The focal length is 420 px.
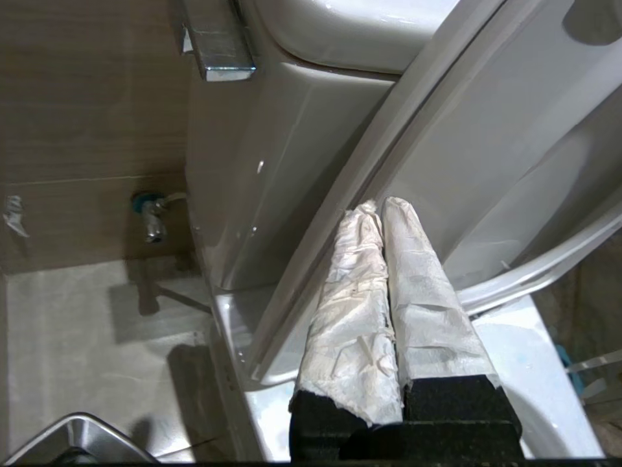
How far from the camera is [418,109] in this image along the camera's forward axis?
177 mm

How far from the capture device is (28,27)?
402 mm

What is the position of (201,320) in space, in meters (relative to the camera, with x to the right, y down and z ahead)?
(-0.210, 0.169, 0.826)

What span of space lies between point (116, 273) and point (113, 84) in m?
0.455

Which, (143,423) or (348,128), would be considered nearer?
(348,128)

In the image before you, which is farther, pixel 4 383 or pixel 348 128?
pixel 4 383

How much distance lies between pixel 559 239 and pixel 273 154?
1.097 ft

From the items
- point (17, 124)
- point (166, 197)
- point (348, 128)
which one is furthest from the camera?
point (166, 197)

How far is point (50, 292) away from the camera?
2.610 ft

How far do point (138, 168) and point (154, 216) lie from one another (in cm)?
7.7

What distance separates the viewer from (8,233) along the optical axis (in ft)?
2.220

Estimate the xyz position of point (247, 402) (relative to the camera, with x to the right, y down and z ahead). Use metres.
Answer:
(-0.060, 0.162, 0.404)

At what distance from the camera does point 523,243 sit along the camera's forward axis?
42.4 centimetres

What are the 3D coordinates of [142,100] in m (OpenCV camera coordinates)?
(-0.194, -0.154, 0.505)

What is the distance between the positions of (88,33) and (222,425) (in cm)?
62.4

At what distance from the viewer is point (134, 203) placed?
2.168 ft

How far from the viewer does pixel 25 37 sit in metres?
0.410

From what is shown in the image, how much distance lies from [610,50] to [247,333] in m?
0.360

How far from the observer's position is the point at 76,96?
48.0 cm

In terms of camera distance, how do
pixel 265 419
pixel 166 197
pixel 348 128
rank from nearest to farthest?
pixel 348 128, pixel 265 419, pixel 166 197

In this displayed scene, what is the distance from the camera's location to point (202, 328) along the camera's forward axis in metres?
0.818

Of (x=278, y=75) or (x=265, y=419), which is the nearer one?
(x=278, y=75)

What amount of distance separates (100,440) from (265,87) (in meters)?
0.428
